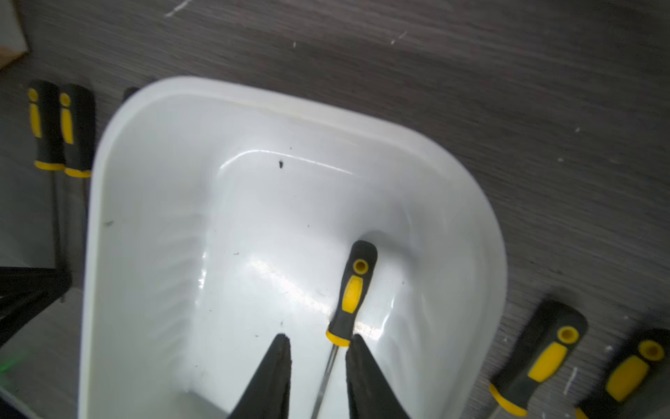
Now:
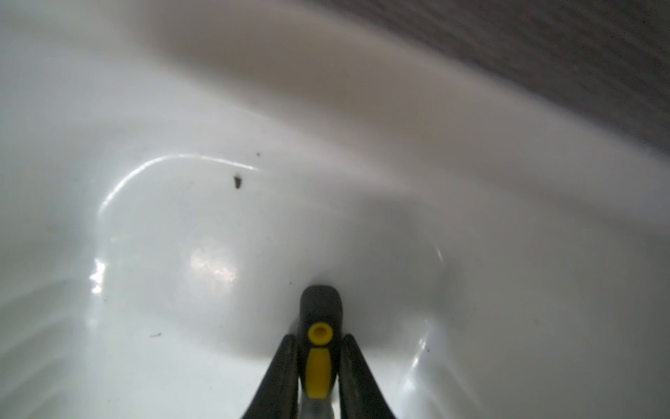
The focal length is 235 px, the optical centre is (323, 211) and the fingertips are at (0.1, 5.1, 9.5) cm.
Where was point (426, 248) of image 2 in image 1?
[395, 208]
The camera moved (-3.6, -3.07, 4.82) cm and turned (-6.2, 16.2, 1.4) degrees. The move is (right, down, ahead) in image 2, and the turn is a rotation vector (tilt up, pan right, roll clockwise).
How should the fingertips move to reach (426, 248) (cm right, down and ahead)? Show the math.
Match in image 1: (395, 208)
Lens distortion: small
Corrected for the turn = (395, 208) rotated by (6.2, -16.2, -1.4) degrees = (326, 182)
Disparity in x = 326 − 426 = -100 px
Pixels from centre = 326 − 323 = 3 px
Depth = (focal length × move right − pixels from centre × move ahead) / disparity = (235 × (-3.6) − 3 × 4.82) / (-100) = (-846 − 14.46) / (-100) = -860.46 / (-100) = 8.6 cm
Right of the camera = (x − centre x) × depth / focal length = (426 − 323) × 8.6 / 235 = 3.8 cm
Down from the camera = (y − centre y) × depth / focal length = (248 − 211) × 8.6 / 235 = 1.4 cm
Offset = (right, down, depth) − fingertips = (3.8, 1.4, 8.6) − (0.1, 5.1, 9.5) = (3.7, -3.7, -0.9) cm
Between the fingers? no
